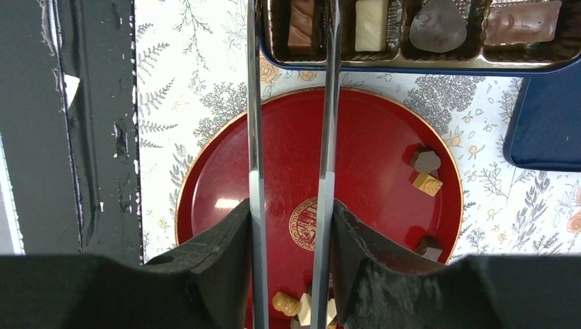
Hit the chocolate at (519, 23) from its right side, as seen in the image: would it move toward the picture's middle?
=> yes
Would a camera move just long enough to touch the gold emblem at (303, 217) be too short to touch the chocolate at (519, 23)?
=> no
Putting the gold emblem at (303, 217) into the spot the chocolate at (519, 23) currently occupies means moving it which way in the image, right or left?
=> right
If this scene were split into depth-ordered layers for compositing, would the layer for the chocolate at (519, 23) sit above the layer for the gold emblem at (303, 217)?
=> yes
